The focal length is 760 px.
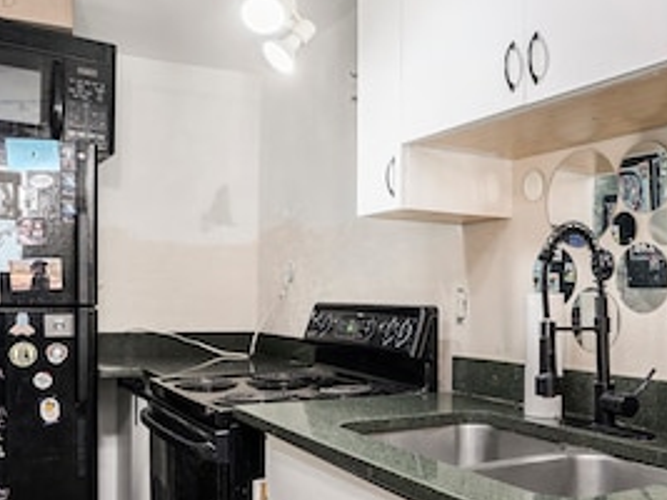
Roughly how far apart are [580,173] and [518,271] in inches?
13.3

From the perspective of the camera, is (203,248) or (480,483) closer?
(480,483)

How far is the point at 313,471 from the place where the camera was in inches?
62.9

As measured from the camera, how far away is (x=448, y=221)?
2202mm

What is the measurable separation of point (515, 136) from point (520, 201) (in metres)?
0.30

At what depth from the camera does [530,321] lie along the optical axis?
5.89 feet

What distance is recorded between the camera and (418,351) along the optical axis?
224 cm

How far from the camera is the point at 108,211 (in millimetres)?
3610

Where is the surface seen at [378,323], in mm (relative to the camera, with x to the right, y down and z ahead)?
(154, 241, 2454)

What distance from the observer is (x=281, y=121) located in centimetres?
361

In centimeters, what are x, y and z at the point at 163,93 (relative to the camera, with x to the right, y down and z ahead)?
(-75, -71, 372)

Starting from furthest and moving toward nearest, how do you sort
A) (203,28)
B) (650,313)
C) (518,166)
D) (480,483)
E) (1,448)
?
(203,28) → (1,448) → (518,166) → (650,313) → (480,483)

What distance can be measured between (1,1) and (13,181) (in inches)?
25.7

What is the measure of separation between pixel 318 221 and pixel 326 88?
537 mm

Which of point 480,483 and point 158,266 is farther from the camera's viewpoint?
point 158,266

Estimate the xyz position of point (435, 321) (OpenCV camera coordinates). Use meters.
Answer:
(0.32, 0.22, 2.27)

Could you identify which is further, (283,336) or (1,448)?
(283,336)

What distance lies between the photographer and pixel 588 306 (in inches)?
69.2

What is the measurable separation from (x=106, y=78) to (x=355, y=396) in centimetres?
162

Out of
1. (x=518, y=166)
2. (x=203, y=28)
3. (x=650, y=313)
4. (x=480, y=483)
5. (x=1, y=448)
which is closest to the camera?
(x=480, y=483)

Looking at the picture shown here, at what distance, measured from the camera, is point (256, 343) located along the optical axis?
3728 mm

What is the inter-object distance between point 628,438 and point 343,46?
2.04 meters

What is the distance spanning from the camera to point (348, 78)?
117 inches
